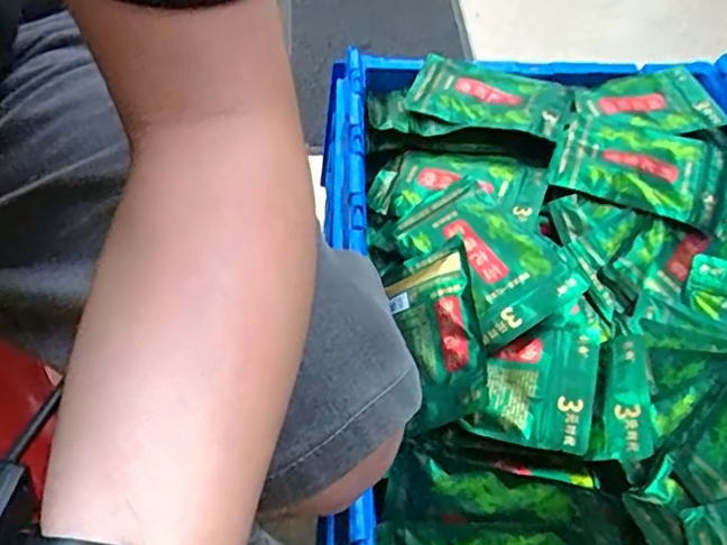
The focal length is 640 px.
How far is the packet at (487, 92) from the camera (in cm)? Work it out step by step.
Edge pixels: (413, 82), (565, 118)
Actual span ≈ 15.7 cm
Apparent span = √((565 - 413)² + (118 - 82)²) = 156 px
Distance = focal length · actual span / apparent span = 640 · 15.7 / 156 = 64.4 cm
